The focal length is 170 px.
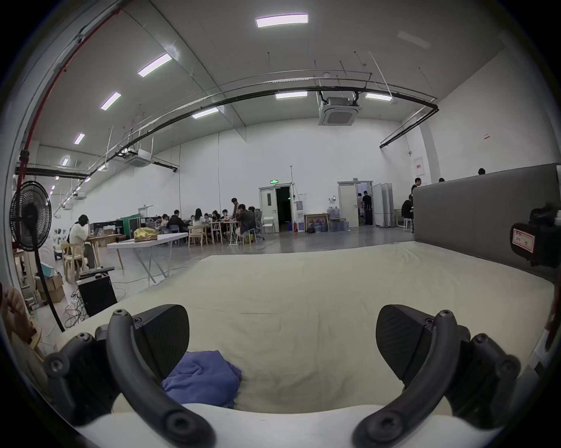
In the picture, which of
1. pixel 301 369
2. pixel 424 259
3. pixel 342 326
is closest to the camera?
pixel 301 369

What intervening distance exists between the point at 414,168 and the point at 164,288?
9.607 m

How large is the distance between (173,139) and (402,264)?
9.938m

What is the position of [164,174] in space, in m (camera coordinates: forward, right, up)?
(7.757, -6.647, 2.876)

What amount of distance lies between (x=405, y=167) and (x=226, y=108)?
8.509m

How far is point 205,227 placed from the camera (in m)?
5.277

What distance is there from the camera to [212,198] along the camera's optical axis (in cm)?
753.5

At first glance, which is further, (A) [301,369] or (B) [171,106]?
(B) [171,106]

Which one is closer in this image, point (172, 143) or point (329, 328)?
point (329, 328)

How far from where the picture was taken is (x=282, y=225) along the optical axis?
756.9 cm

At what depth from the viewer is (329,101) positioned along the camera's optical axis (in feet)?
10.497

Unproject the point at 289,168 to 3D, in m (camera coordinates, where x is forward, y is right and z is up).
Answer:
(7.098, 0.395, 2.512)

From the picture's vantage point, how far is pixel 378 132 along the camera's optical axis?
6498 mm

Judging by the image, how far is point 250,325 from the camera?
1.500 ft

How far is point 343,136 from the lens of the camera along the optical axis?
672.5cm

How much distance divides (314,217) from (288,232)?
1254mm

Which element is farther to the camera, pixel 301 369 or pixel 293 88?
pixel 293 88

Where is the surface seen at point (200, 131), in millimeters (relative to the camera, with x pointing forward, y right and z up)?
(6784, -3948, 4621)

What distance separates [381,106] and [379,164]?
277.0 cm

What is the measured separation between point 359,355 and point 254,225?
486.0cm

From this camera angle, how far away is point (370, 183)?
22.465 ft

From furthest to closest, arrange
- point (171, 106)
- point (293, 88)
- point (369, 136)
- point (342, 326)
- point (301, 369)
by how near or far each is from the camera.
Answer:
point (369, 136) → point (171, 106) → point (293, 88) → point (342, 326) → point (301, 369)

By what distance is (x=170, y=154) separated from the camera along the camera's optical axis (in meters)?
7.658
